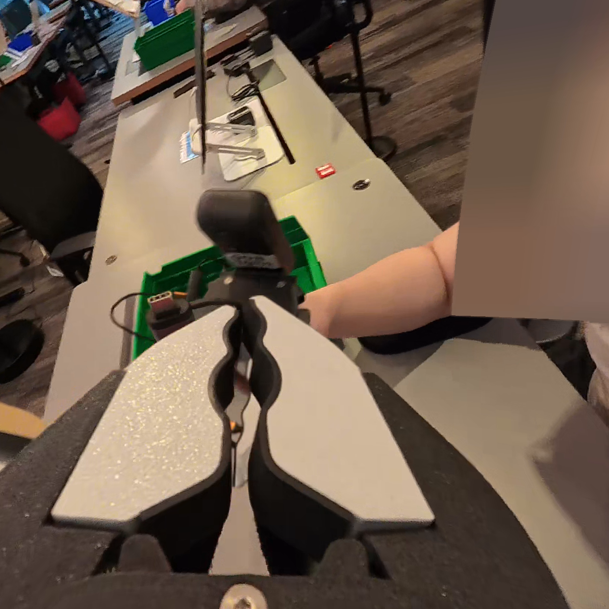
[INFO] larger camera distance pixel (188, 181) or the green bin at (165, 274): pixel (188, 181)
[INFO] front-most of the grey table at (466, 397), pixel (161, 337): pixel (161, 337)
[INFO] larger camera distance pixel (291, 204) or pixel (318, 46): pixel (318, 46)
